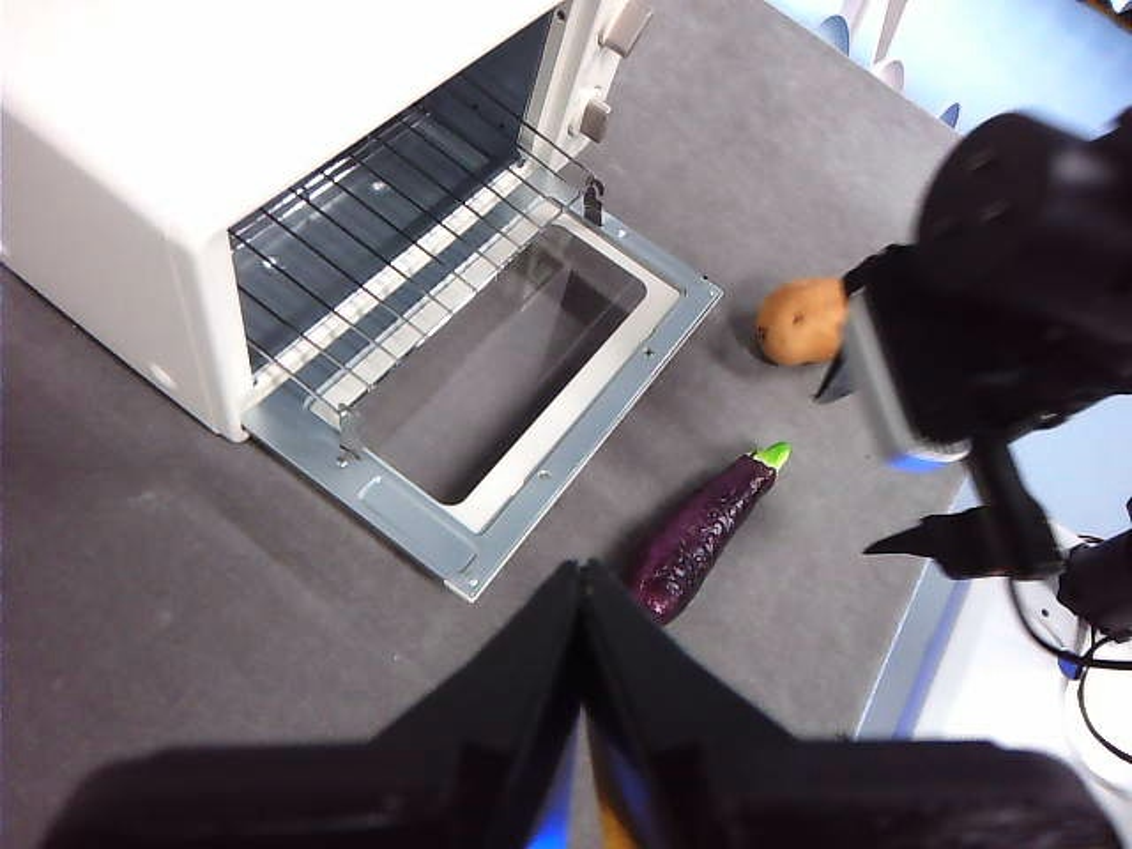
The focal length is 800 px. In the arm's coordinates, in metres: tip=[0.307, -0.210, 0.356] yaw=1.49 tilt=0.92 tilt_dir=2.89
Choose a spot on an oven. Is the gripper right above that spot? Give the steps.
Oven: pixel (179, 160)
Going straight down, the gripper lands at: (437, 822)
Offset right in the picture ≈ -0.130 m
Offset up in the picture ≈ 0.210 m
Picture right, in the arm's axes = (cos(yaw), sin(yaw)) = (cos(1.49), sin(1.49)) = (0.081, 0.997)
Picture up, in the arm's axes = (-sin(yaw), cos(yaw)) = (-0.997, 0.081)
Move = offset right × picture right + offset up × picture up = -0.130 × (0.081, 0.997) + 0.210 × (-0.997, 0.081) = (-0.220, -0.113) m
New position = tip + move = (0.307, -0.210) + (-0.220, -0.113) = (0.087, -0.323) m
Distance to move = √((-0.220)² + (-0.113)²) = 0.247 m
Lined up (within 0.02 m)? 0.247 ≥ 0.02, so no
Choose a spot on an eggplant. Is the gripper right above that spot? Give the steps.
Eggplant: pixel (703, 533)
Going straight down, the gripper lands at: (437, 822)
Offset right in the picture ≈ 0.146 m
Offset up in the picture ≈ 0.157 m
Picture right, in the arm's axes = (cos(yaw), sin(yaw)) = (cos(1.49), sin(1.49)) = (0.081, 0.997)
Picture up, in the arm's axes = (-sin(yaw), cos(yaw)) = (-0.997, 0.081)
Move = offset right × picture right + offset up × picture up = 0.146 × (0.081, 0.997) + 0.157 × (-0.997, 0.081) = (-0.145, 0.158) m
New position = tip + move = (0.307, -0.210) + (-0.145, 0.158) = (0.162, -0.052) m
Distance to move = √((-0.145)² + 0.158²) = 0.214 m
Lined up (within 0.02 m)? 0.214 ≥ 0.02, so no
